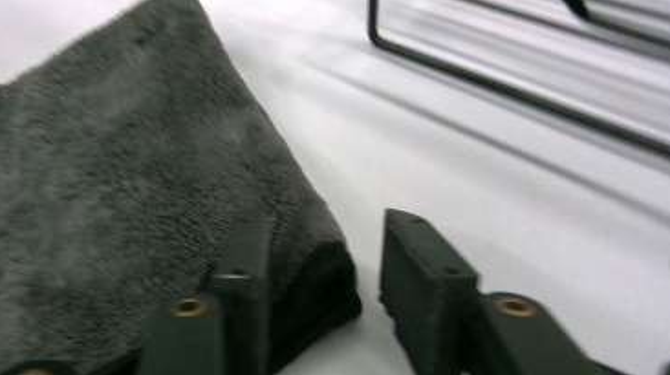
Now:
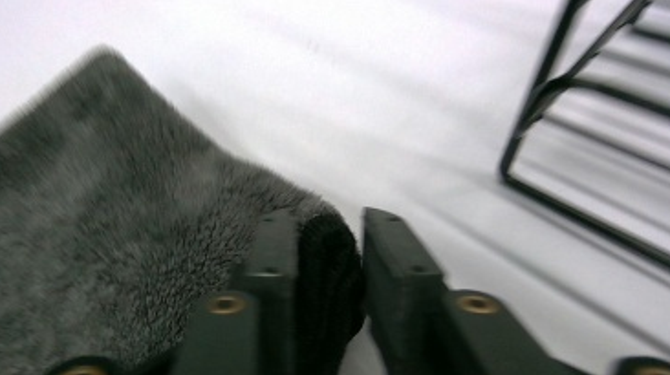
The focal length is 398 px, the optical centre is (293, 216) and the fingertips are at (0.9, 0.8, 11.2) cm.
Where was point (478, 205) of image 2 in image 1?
[355, 62]
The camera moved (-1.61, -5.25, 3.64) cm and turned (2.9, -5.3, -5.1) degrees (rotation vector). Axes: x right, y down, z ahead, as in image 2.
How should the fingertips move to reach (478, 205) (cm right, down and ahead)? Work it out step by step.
Same point in image 1: (355, 62)
Lens distortion: small
With the camera's turn undone = (355, 62) rotated by (-2.9, 5.3, 5.1) degrees = (405, 90)
Parallax in y = 90 - 205 = -115 px
Pixels from centre = 90 - 216 = -126 px
Depth = (focal length · move down - pixels from centre · move ahead) / parallax = (398 · (-5.25) - (-126) · 3.64) / (-115) = (-2089.5 - (-458.64)) / (-115) = -1630.86 / (-115) = 14.2 cm
Right of the camera = (x - centre x) · depth / focal length = (478 - 293) · 14.2 / 398 = 6.6 cm
Down from the camera = (y - centre y) · depth / focal length = (205 - 216) · 14.2 / 398 = -0.4 cm
From the fingertips = (right, down, depth) - fingertips = (6.6, -0.4, 14.2) - (0.9, 0.8, 11.2) = (5.7, -1.2, 3.0) cm
Between the fingers? no
